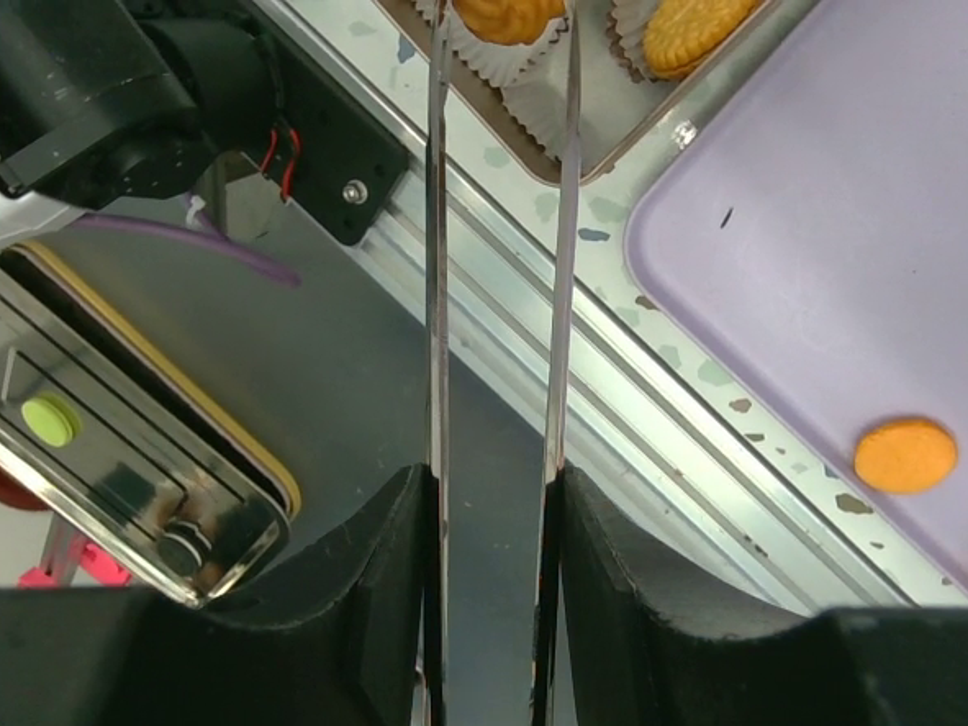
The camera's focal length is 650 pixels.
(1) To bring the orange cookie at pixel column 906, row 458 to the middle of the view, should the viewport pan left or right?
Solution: right
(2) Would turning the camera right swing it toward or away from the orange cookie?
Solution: toward
